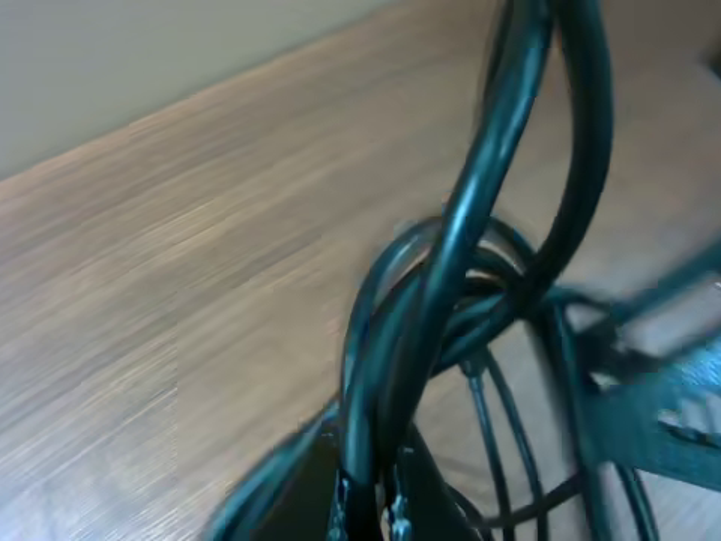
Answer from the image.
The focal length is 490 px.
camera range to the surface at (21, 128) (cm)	43.0
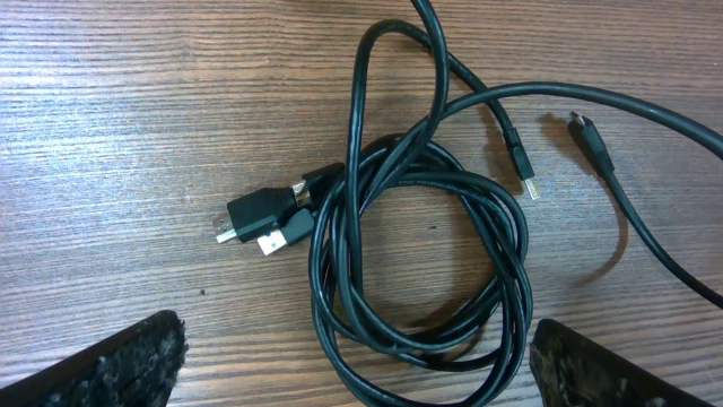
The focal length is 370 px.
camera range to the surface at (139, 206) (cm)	17.6
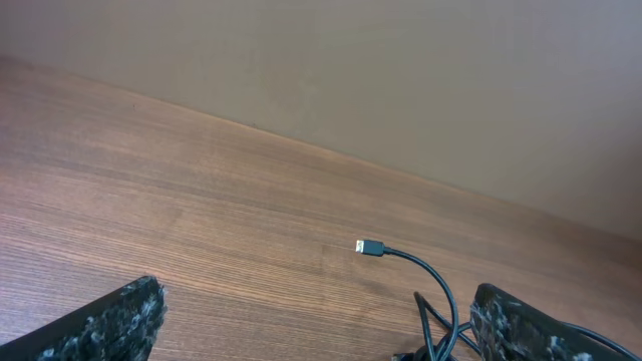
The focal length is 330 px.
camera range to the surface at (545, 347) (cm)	6.7
